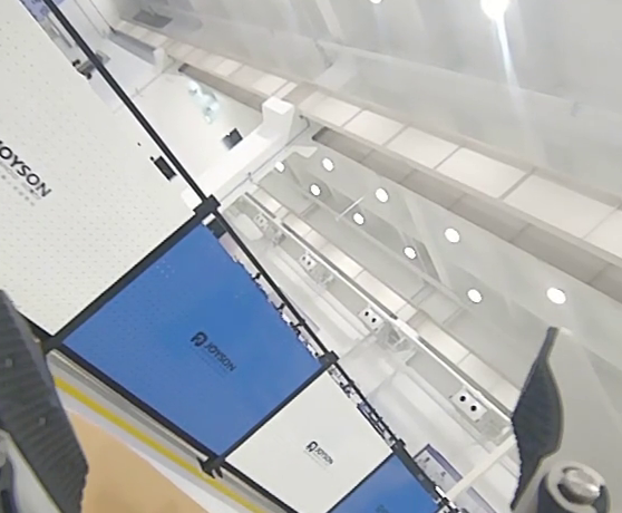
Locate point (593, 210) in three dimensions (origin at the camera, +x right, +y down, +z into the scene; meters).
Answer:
(2.716, -0.436, 5.295)

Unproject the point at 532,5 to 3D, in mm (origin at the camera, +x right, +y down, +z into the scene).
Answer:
(1898, -2158, 4829)

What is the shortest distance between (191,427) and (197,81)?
5.759 metres

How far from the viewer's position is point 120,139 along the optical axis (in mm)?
2308

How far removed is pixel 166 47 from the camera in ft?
25.257

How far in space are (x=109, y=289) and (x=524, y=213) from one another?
171.23 inches

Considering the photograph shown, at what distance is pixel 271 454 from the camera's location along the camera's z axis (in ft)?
11.800

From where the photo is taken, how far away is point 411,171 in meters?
6.755

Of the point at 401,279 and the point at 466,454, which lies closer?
the point at 466,454

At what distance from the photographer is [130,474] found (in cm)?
49.8

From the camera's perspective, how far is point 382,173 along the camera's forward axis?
273.18 inches

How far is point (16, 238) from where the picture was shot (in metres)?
2.240

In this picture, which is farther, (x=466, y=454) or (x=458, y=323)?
(x=458, y=323)

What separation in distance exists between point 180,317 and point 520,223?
442.2 centimetres

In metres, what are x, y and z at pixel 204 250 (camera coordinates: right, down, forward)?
(-0.541, -0.030, 2.728)

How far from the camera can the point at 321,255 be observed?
7.283m

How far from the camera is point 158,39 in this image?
25.251ft

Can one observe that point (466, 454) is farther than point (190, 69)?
No

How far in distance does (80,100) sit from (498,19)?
423.8cm

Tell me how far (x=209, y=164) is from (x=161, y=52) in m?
1.843

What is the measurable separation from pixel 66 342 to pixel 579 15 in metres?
4.650
